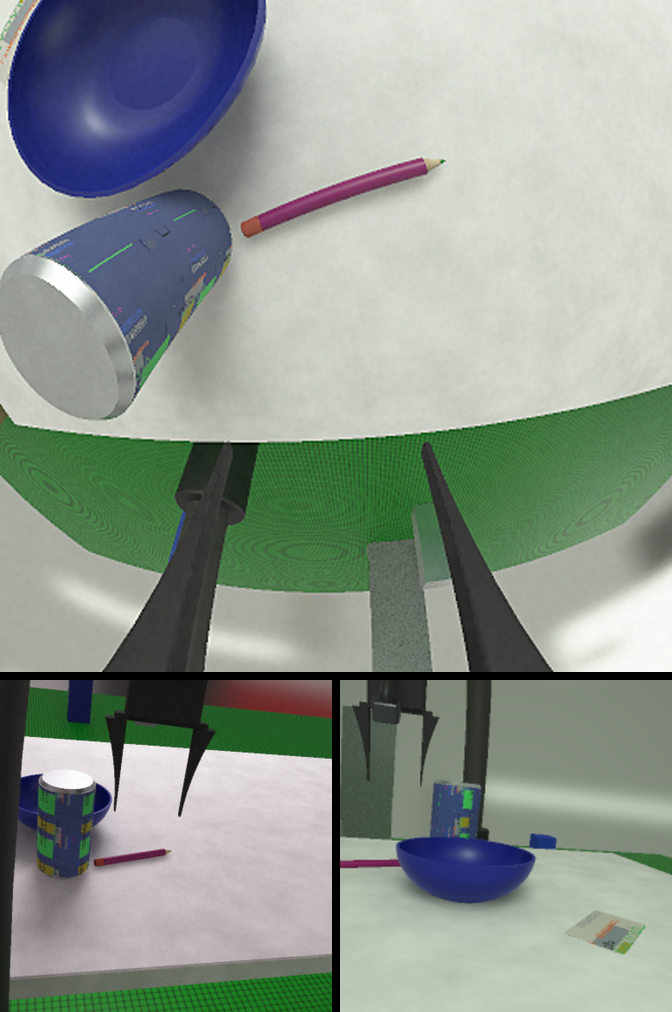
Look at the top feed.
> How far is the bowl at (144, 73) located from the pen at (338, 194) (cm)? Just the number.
13.9
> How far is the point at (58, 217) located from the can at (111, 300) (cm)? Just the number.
17.8
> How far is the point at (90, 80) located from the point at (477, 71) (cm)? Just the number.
22.6
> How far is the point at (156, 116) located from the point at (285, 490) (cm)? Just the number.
187.0
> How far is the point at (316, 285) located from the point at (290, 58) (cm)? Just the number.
13.6
